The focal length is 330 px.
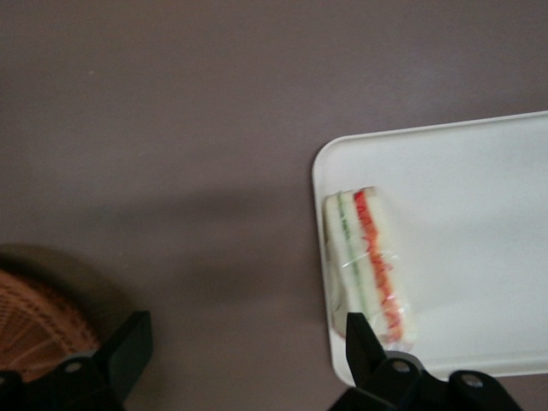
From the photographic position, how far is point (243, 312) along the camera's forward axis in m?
0.359

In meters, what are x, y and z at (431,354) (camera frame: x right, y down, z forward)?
(0.167, 0.156, 0.355)

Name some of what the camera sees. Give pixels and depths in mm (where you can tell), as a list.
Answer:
- sandwich (370, 266): 281 mm
- tray (479, 223): 330 mm
- basket (38, 321)

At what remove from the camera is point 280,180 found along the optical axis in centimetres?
33.3

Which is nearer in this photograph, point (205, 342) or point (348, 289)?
point (348, 289)

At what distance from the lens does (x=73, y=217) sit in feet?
1.142

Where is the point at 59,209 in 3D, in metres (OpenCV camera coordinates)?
(-0.228, -0.001, 0.347)

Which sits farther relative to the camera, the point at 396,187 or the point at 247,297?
the point at 247,297

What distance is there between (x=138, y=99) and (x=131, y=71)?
27mm

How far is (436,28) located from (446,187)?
0.147 m

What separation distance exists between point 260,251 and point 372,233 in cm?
11.6

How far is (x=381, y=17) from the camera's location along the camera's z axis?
0.995ft

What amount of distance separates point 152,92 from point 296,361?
0.320m

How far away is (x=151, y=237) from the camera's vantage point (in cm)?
34.8

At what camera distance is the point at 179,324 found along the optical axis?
0.364 metres

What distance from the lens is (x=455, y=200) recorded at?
0.327m

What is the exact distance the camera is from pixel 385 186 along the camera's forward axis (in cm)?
32.7

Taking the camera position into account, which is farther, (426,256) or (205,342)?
(205,342)
